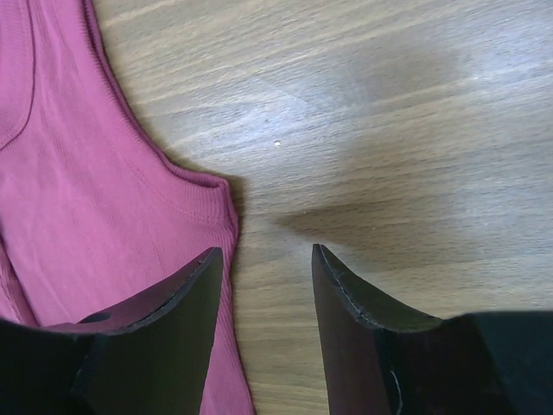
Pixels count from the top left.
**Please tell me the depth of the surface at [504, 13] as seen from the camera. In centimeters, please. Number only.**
11.5

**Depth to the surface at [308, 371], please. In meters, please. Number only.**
0.191

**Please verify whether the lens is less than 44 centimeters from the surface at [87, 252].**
Yes

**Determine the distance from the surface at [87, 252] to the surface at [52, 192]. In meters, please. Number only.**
0.046

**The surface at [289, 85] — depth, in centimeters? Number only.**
14.8

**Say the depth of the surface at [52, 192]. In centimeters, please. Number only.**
22.5

